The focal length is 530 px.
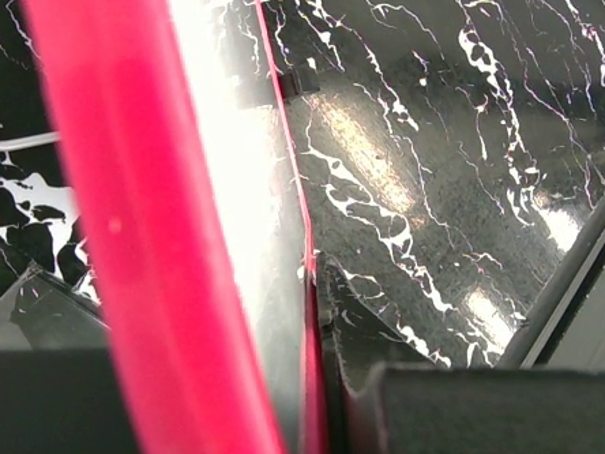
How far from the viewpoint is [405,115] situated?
0.365 meters

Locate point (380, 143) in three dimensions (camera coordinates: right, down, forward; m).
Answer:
(0.053, -0.056, 0.355)

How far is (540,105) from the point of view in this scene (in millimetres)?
433

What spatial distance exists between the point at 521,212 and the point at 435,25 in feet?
0.529

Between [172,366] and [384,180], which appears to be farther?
[384,180]

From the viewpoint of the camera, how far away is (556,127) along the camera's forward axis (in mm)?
443

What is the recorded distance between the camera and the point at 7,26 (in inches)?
9.91

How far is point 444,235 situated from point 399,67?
4.84 inches

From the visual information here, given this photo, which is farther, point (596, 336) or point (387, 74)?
point (596, 336)

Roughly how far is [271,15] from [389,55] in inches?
3.51

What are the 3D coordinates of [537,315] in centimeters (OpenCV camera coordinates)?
(19.0, 7.1, 42.7)

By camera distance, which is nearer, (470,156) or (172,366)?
(172,366)

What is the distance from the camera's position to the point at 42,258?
0.259m

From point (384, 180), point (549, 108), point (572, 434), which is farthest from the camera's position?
point (549, 108)

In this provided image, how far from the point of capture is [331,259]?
0.334 meters

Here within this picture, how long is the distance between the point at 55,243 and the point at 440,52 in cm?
28.7

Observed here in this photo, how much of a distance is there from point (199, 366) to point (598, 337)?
496mm

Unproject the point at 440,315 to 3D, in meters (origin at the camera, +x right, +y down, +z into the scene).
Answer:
(0.098, 0.062, 0.378)

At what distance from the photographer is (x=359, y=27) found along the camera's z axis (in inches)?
13.70

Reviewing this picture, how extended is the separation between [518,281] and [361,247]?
15.2 cm

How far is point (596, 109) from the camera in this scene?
46.9 centimetres

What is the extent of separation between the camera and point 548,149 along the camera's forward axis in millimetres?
436

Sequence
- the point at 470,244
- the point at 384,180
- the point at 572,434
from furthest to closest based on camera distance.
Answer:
the point at 470,244 > the point at 384,180 > the point at 572,434
